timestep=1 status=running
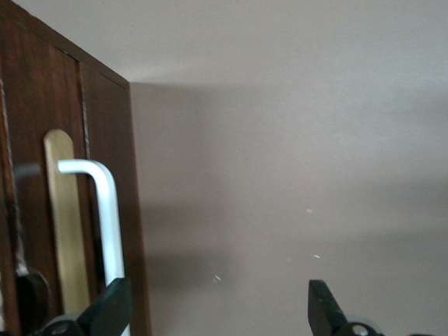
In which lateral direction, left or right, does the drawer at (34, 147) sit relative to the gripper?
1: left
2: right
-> 1: left
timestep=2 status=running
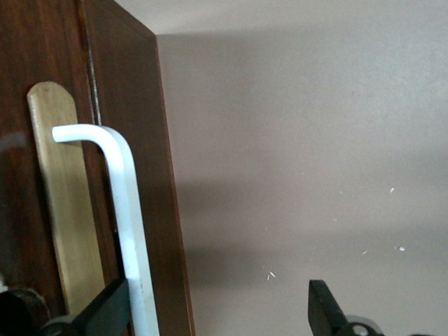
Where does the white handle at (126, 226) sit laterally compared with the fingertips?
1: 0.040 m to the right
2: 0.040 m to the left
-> 2: 0.040 m to the left
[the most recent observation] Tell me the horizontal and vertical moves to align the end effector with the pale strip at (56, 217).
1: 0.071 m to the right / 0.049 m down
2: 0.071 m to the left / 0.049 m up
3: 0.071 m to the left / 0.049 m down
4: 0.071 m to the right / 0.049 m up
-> 2: 0.071 m to the left / 0.049 m up
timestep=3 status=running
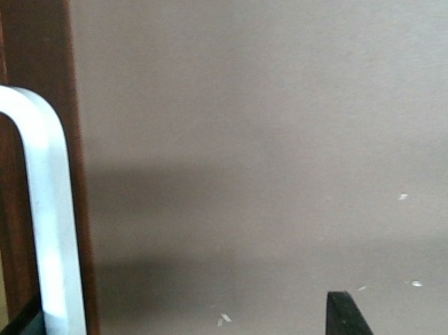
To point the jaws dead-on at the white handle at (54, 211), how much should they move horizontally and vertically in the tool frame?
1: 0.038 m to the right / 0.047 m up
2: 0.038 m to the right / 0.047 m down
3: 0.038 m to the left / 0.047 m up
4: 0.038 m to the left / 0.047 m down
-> 3: 0.038 m to the left / 0.047 m up
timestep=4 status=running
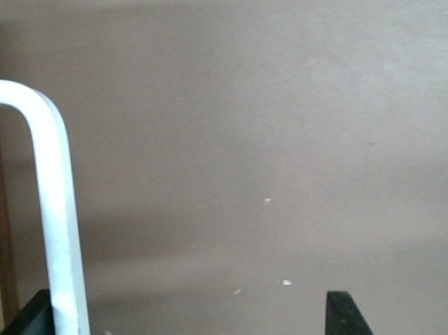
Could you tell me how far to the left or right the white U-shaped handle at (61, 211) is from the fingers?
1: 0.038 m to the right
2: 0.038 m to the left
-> 2: 0.038 m to the left
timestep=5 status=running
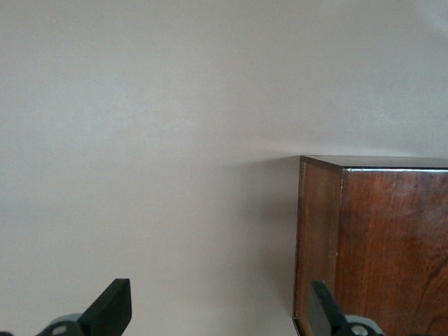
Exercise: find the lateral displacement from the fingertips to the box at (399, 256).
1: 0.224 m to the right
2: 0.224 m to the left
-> 1: 0.224 m to the right
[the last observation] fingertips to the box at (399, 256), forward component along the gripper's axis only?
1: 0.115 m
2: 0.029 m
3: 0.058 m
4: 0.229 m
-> 4: 0.229 m
